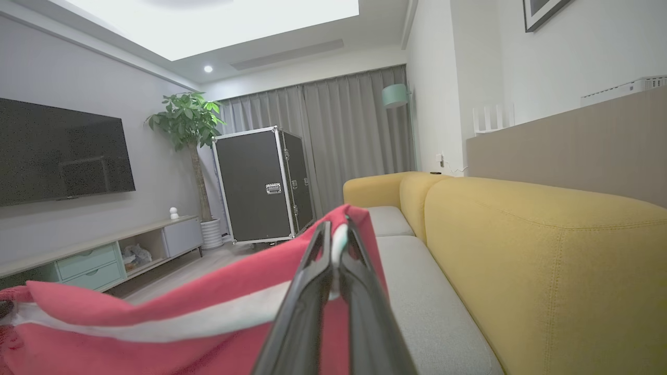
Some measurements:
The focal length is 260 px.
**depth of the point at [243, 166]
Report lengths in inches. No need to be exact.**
About 103 inches.

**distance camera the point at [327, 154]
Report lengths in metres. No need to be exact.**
The depth is 3.62 metres.

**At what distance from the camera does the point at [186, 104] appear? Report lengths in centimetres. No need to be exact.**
About 294 centimetres.

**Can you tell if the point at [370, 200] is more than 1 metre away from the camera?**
Yes.

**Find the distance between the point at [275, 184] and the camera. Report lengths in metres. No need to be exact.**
2.62 metres from the camera.

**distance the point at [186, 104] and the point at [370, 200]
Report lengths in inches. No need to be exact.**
Roughly 94 inches in a straight line.

